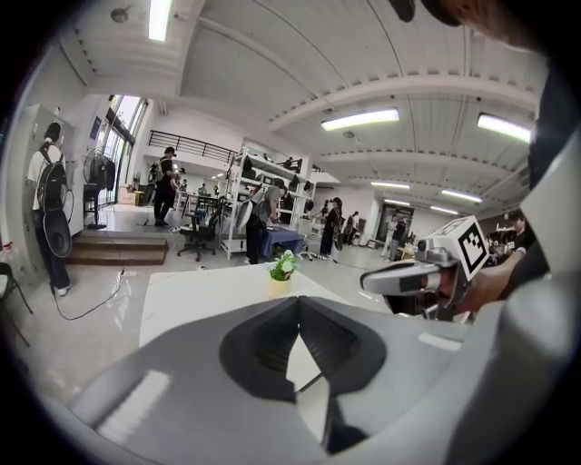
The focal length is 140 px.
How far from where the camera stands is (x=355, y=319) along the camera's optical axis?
61 millimetres

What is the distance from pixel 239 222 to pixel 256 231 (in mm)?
306

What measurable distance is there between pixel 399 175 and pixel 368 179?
1.252 metres

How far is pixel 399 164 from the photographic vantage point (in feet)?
9.781

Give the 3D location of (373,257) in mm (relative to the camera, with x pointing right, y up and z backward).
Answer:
(2899, -986, -4474)

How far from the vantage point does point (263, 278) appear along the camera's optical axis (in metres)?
0.629

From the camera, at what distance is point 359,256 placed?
14.044 ft

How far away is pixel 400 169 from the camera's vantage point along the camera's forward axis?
3.203 m

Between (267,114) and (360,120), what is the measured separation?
1.861 m

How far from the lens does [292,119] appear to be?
2131mm

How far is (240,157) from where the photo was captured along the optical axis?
7.490ft

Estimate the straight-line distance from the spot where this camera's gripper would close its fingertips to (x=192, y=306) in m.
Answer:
0.441

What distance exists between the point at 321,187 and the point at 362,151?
2.721m

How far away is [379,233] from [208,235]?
262.58 inches

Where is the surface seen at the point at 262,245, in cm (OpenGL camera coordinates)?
(-47.7, -24.5, -212.3)

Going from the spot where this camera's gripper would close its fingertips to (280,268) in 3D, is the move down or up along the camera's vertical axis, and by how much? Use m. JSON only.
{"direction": "down", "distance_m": 0.080}

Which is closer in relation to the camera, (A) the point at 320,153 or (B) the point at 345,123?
(B) the point at 345,123

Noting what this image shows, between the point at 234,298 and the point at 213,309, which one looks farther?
the point at 234,298

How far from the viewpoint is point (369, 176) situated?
453.7cm

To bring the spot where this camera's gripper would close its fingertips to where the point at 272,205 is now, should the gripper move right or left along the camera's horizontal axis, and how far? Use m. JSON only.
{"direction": "left", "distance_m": 0.311}

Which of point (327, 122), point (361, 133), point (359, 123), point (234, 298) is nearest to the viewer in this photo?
point (234, 298)

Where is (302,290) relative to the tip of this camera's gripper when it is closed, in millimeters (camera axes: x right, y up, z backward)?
(37, -223, -488)

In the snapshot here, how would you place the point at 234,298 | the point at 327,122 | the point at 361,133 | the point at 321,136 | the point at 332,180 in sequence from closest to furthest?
the point at 234,298 < the point at 327,122 < the point at 361,133 < the point at 321,136 < the point at 332,180

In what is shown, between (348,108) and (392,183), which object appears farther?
(392,183)

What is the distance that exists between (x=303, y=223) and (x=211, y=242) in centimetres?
216.6

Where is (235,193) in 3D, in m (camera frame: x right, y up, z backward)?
(-0.955, 0.604, -2.139)

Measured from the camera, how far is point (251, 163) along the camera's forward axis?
2102mm
